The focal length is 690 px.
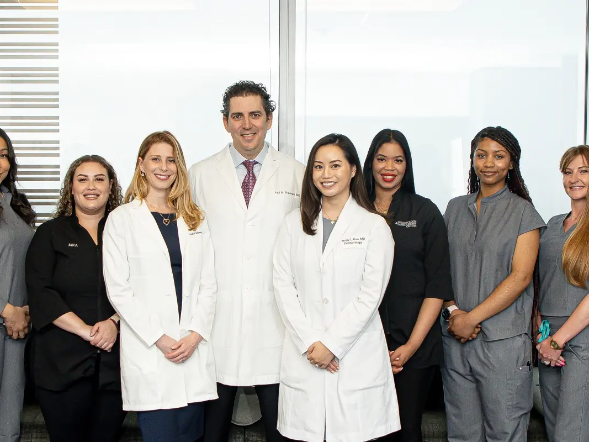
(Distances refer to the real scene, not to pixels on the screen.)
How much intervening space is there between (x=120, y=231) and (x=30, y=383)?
4.55ft

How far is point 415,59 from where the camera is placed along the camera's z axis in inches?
161

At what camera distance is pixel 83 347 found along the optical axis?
2.61 meters

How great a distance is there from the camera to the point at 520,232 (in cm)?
278

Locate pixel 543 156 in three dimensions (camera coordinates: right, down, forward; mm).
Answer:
(1447, -379, 4145)

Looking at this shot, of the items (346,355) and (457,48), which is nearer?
(346,355)

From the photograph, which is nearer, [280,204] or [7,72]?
[280,204]

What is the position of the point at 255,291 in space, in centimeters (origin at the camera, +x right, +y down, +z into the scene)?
(-16, 28, 277)

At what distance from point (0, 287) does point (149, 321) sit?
68 centimetres

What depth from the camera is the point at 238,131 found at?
2907 mm

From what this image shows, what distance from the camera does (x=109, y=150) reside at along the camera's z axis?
13.1ft

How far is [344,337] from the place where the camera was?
8.13 feet

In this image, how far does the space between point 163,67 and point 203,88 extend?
0.26 meters

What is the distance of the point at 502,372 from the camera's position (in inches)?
109

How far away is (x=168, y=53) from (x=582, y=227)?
7.98 feet

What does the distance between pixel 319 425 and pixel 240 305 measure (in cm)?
57

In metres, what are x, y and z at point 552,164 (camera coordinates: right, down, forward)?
(1.50, -0.33, 4.15)

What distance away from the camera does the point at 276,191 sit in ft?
9.39

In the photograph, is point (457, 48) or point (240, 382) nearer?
point (240, 382)

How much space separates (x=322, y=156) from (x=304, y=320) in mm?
606

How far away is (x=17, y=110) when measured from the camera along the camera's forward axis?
396cm
